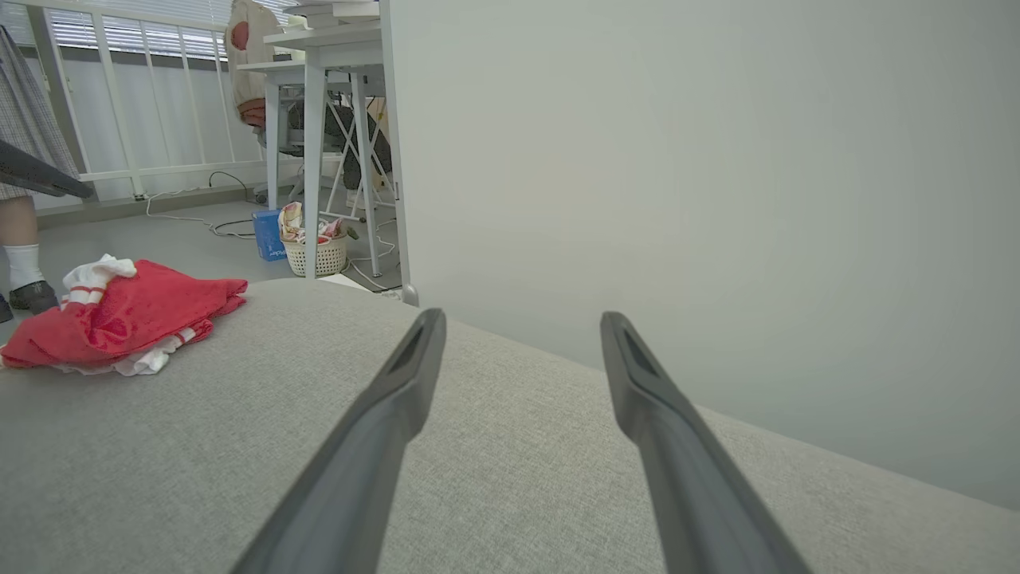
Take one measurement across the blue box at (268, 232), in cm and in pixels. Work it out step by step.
Actual size ≈ 20.7 cm
Opposite edges: (265, 211), (272, 259)
Size in pixels = √((272 − 265)² + (259 − 211)²) = 49 px
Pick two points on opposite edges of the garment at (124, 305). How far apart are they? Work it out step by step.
Actual size ≈ 9.7 cm
Opposite edges: (119, 371), (128, 260)
Size in pixels = √((128 − 119)² + (371 − 260)²) = 111 px
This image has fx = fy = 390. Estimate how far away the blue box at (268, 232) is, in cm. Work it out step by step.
Distance = focal length × actual size ÷ size in pixels = 390 × 20.7 ÷ 49 = 164.8 cm
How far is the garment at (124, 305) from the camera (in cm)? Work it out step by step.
Distance = focal length × actual size ÷ size in pixels = 390 × 9.7 ÷ 111 = 34.1 cm
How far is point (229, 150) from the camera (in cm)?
258.1
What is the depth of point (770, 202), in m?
0.41
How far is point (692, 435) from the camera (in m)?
0.07
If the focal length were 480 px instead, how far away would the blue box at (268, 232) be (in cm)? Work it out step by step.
Distance = focal length × actual size ÷ size in pixels = 480 × 20.7 ÷ 49 = 202.8 cm
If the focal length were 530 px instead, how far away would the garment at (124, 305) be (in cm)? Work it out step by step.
Distance = focal length × actual size ÷ size in pixels = 530 × 9.7 ÷ 111 = 46.3 cm
